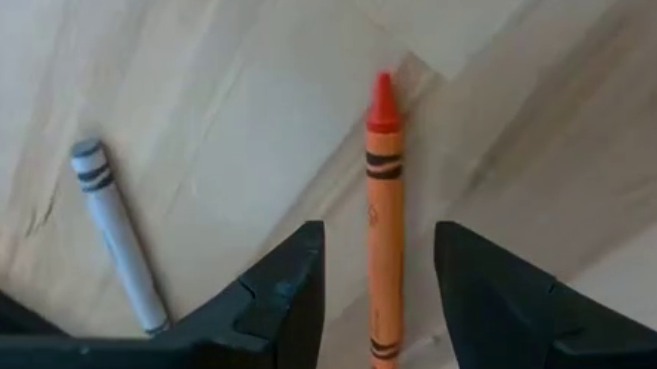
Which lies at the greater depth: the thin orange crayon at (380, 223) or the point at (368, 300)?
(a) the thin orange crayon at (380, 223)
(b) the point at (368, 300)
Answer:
(b) the point at (368, 300)
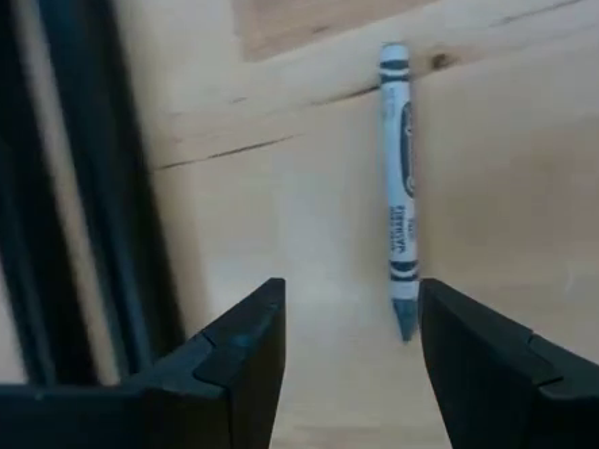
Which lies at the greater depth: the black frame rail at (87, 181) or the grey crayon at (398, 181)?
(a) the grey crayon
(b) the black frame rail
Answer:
(b) the black frame rail
